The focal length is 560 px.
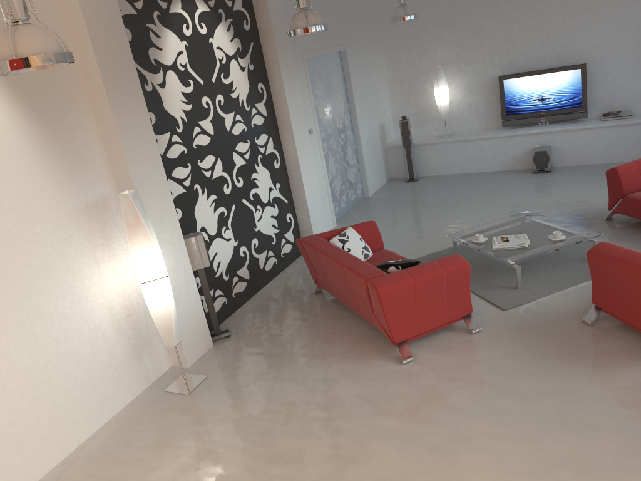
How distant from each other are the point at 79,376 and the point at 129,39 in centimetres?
288

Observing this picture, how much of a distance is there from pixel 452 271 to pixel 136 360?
2.85m

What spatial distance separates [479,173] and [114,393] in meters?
7.29

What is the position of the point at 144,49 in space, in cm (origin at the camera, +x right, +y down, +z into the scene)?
(-159, -173, 503)

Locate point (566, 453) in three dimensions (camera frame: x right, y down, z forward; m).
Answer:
(1.49, 1.29, 3.36)

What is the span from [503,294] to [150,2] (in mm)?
4309

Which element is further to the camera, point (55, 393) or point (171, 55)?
point (171, 55)

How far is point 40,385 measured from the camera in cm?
406

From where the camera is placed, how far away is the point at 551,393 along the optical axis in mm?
3909

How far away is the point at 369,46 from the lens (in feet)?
32.1

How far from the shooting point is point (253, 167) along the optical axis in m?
6.55

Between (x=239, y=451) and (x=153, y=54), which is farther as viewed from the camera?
(x=153, y=54)

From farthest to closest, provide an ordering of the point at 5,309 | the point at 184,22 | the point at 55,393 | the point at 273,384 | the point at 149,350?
the point at 184,22
the point at 149,350
the point at 273,384
the point at 55,393
the point at 5,309

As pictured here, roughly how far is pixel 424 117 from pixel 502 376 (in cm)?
722

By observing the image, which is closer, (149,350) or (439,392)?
(439,392)

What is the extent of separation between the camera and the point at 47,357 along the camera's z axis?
411 cm

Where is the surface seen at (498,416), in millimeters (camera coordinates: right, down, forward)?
(1213, 1196, 3782)

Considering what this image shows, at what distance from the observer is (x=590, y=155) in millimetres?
9018

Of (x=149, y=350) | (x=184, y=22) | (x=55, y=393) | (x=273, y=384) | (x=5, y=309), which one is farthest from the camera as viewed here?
(x=184, y=22)

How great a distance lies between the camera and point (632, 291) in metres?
4.17

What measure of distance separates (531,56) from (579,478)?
7.95 m

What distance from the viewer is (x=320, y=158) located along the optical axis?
8085 millimetres

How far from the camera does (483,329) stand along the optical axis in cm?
488
